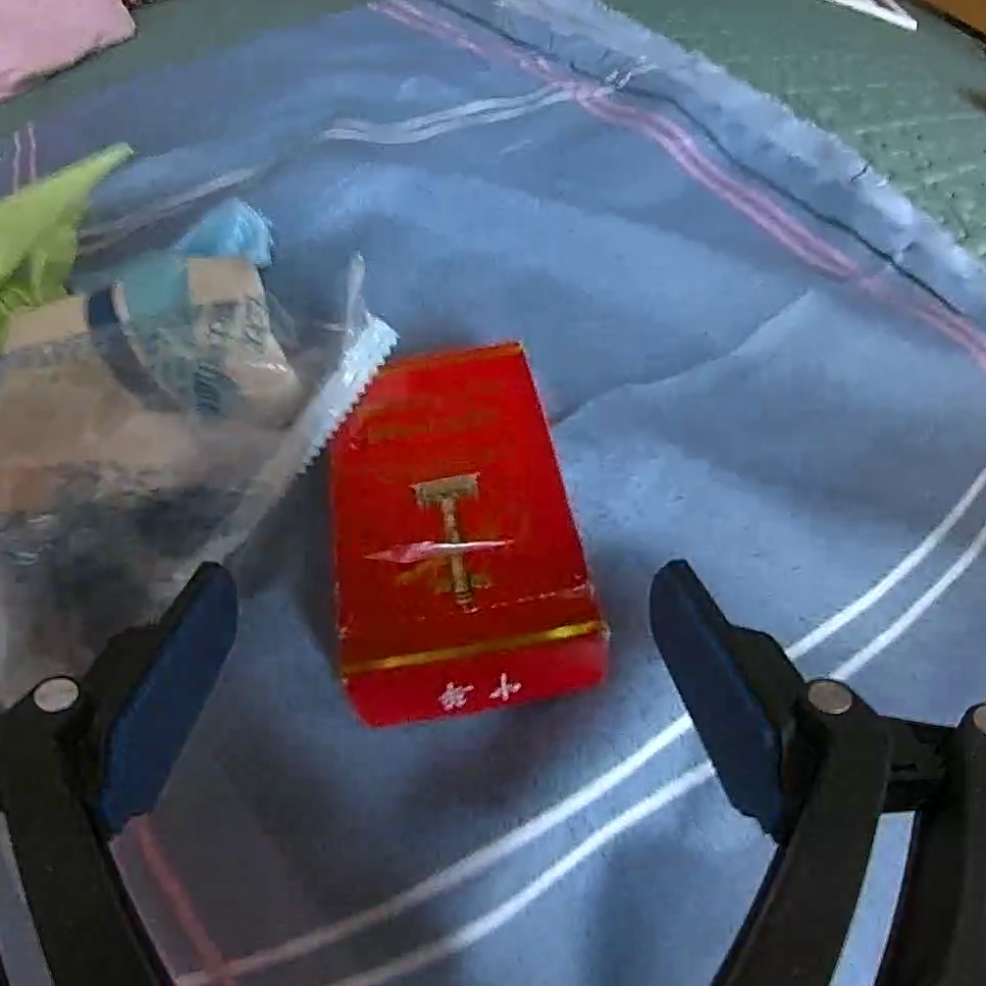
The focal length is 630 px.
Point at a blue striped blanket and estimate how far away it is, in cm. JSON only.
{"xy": [670, 281], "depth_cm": 22.1}
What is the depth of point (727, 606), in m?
0.144
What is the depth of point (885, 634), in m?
0.131
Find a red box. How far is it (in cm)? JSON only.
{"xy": [460, 524], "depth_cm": 13.9}
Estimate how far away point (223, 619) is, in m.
0.102
